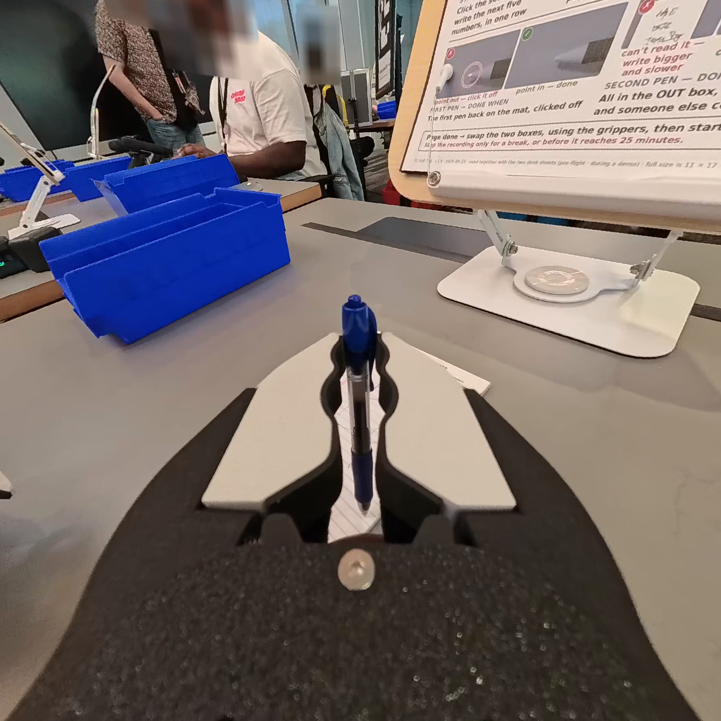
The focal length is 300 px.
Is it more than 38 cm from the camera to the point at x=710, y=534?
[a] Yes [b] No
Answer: [b] No
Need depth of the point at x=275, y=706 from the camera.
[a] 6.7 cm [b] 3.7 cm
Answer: [b] 3.7 cm
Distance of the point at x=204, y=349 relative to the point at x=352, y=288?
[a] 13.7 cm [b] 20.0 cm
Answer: [b] 20.0 cm
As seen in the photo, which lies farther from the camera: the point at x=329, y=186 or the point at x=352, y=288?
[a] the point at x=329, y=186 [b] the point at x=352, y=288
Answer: [a] the point at x=329, y=186
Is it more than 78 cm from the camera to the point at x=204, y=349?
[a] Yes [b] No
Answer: [b] No
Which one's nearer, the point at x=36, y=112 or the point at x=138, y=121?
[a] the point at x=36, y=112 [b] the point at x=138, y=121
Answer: [a] the point at x=36, y=112
